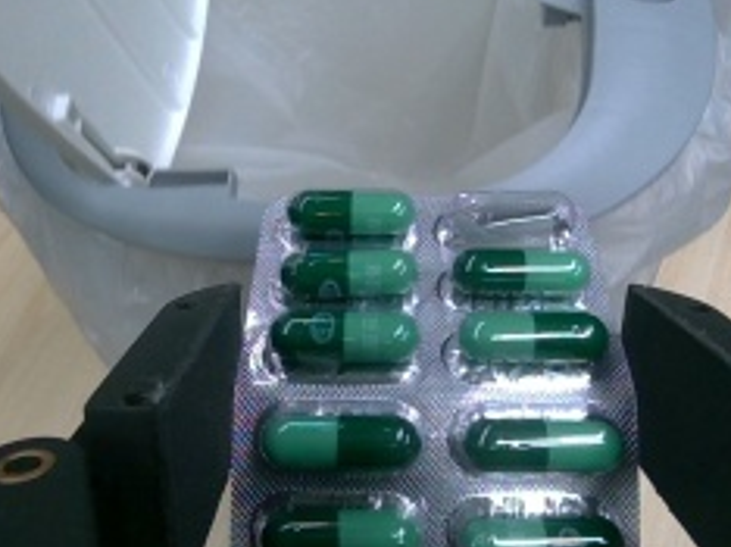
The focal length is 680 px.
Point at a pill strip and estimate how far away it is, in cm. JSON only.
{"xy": [429, 414], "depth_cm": 8.5}
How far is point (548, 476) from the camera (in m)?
0.083
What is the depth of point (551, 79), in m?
0.235
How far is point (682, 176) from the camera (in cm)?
17.9
